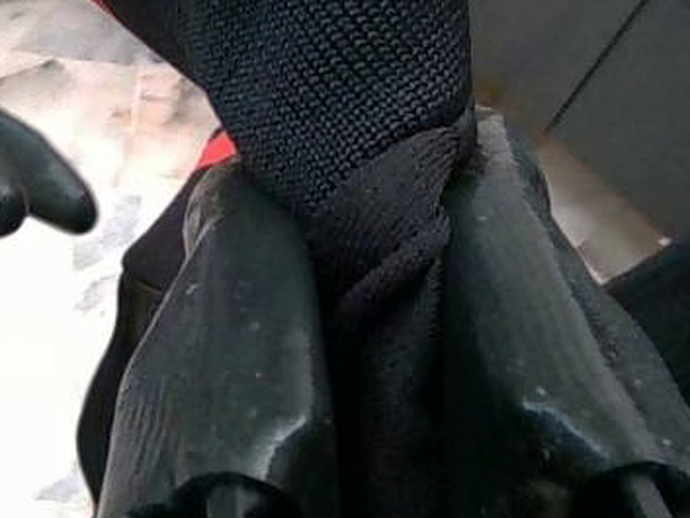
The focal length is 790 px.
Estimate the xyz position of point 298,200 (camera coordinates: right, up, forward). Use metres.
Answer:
(-0.004, 0.006, 0.073)

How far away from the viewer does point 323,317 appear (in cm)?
7.2

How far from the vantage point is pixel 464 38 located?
0.074 m

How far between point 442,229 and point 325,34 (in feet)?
0.066

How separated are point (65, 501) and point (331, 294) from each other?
35.85 inches

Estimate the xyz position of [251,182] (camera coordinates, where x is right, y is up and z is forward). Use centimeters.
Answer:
(-0.9, 0.8, 7.6)

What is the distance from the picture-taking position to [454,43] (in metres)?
0.073

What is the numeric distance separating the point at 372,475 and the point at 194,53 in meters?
0.043

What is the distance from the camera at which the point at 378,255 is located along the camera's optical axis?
0.230 ft

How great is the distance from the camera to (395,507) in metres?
0.069

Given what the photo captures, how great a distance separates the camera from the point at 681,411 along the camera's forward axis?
0.220ft

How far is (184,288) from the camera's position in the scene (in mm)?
64

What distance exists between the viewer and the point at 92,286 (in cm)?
105.9

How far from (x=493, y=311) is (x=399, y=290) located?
10mm

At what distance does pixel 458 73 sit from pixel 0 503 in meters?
0.925

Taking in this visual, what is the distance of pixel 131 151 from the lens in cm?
124.0

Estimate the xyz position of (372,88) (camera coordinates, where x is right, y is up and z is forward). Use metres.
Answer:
(0.002, 0.015, 0.070)

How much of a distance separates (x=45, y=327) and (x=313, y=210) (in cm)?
101.1
